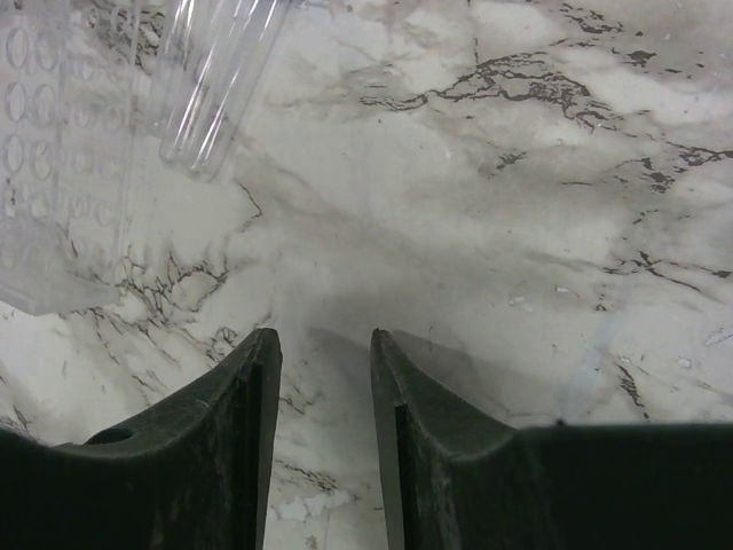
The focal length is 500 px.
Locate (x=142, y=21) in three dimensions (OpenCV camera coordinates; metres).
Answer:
(-0.087, -0.099, 0.188)

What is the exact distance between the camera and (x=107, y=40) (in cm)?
19.8

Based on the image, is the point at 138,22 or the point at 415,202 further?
the point at 138,22

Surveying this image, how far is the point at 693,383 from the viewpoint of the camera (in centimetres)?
11.8

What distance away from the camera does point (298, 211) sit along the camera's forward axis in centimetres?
16.3

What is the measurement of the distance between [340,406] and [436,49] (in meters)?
0.11

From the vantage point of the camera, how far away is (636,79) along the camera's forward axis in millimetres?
119

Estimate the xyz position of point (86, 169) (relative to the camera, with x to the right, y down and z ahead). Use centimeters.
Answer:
(-12.2, -4.6, 21.0)

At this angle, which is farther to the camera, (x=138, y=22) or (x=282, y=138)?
(x=138, y=22)

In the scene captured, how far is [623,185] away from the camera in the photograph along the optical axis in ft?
0.40

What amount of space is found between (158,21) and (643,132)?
17.0 cm

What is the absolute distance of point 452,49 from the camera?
13.7cm

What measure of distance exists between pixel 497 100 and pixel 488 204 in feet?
0.09

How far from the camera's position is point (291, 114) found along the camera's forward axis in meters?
0.16

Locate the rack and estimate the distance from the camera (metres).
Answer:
[36, 149], 0.226 metres

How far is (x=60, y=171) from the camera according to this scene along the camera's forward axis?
0.22 metres

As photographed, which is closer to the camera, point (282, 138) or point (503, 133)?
point (503, 133)

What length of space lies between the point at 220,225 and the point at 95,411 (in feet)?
0.38
